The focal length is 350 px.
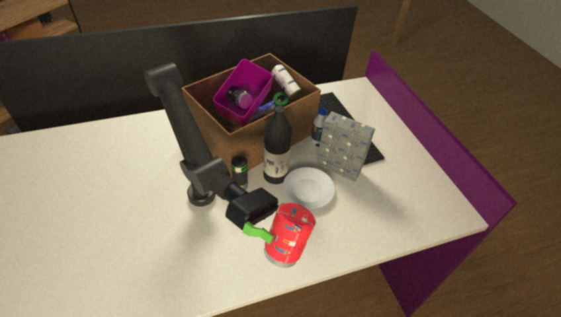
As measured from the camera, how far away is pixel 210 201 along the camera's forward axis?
1179mm

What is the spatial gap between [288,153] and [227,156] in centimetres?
20.9

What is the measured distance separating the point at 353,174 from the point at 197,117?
1.943 feet

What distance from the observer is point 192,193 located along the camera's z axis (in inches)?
46.29

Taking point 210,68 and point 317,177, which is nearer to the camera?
point 317,177

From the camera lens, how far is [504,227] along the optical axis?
2254 millimetres

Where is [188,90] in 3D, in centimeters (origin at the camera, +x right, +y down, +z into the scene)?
(-33.2, -24.4, 127.5)

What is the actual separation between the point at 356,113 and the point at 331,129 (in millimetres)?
412

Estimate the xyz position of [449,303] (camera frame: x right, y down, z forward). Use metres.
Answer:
(0.909, 0.781, 1.907)

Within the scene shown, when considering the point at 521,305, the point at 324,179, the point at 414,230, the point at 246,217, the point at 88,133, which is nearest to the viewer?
the point at 246,217

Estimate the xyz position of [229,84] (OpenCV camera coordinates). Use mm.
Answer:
(-181, -261, 1252)

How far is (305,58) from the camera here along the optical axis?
72.40 inches

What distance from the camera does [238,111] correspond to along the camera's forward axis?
4.137 ft

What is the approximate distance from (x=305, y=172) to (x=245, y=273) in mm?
430

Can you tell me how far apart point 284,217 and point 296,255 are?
0.094 m

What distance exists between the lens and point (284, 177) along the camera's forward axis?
1252 millimetres

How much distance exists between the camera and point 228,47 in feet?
5.426

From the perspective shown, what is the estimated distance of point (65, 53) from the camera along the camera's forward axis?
4.711 feet

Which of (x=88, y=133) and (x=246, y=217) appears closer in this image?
(x=246, y=217)

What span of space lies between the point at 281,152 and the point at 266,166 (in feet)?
0.317

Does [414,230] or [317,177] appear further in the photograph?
[317,177]

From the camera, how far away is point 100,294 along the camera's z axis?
973 mm

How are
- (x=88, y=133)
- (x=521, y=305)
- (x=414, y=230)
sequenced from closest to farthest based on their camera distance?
(x=414, y=230)
(x=88, y=133)
(x=521, y=305)
